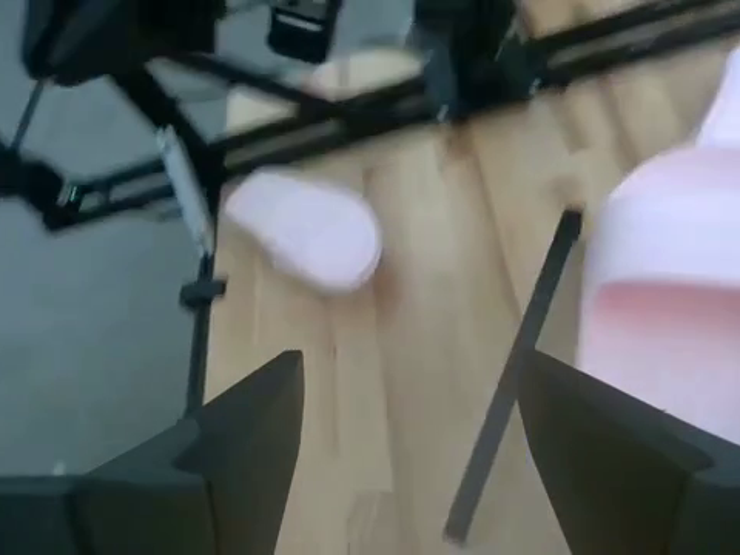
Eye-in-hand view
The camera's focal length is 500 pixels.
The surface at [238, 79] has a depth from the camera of 55.5 centimeters.
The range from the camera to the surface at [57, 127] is 278.7 centimeters.
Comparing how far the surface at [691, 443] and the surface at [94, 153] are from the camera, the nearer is the surface at [691, 443].
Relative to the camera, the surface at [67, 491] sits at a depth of 3.4 centimeters.
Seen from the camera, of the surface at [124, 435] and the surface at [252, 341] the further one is the surface at [124, 435].
